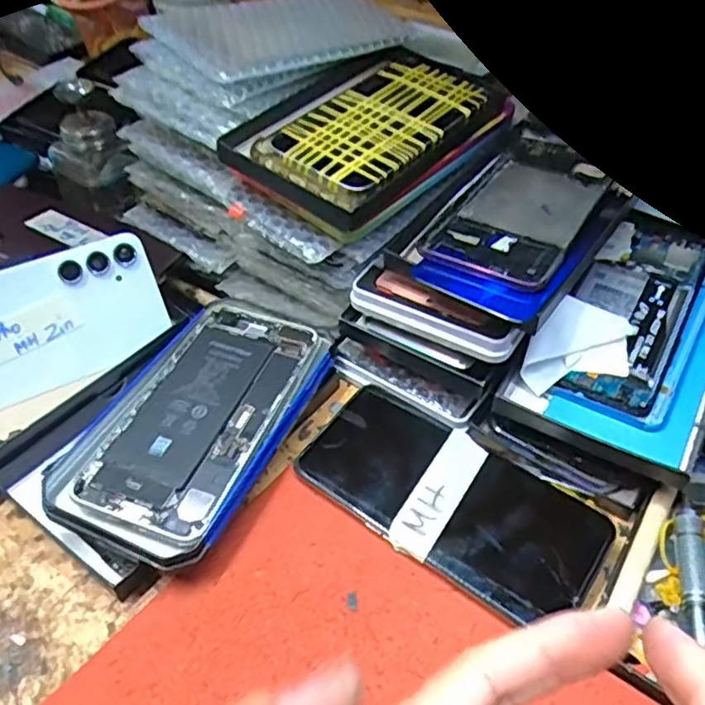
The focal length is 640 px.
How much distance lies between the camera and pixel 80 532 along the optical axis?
31.4cm

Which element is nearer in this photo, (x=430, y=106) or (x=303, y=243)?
(x=303, y=243)

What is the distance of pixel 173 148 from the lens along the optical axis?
0.392m

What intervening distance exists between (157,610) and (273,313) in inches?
7.57

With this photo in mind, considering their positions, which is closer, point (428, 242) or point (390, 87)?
point (428, 242)

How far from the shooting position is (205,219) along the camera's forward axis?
1.382ft

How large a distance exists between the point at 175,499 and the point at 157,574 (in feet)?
0.124

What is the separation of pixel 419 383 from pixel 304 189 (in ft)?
0.443

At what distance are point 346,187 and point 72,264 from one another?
0.169 m

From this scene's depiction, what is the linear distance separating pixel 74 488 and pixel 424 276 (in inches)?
8.31

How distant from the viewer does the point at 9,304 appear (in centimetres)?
35.7

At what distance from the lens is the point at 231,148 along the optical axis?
13.95 inches

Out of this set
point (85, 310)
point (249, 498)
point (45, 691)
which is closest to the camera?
point (45, 691)

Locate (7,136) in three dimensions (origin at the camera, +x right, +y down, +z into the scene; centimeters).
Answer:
(-27.3, -17.1, 50.5)

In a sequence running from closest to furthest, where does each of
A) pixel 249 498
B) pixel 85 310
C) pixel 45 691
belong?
pixel 45 691 → pixel 249 498 → pixel 85 310

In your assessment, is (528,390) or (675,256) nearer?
(528,390)

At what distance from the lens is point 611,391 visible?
34.6 centimetres

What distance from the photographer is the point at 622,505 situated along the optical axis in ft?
1.149

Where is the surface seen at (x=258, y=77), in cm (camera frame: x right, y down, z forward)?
(-5.3, -15.7, 36.3)

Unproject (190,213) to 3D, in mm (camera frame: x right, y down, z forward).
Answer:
(-107, -92, 422)

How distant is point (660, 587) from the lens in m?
0.312

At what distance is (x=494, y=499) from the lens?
1.091 feet

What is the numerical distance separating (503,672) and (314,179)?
0.254m
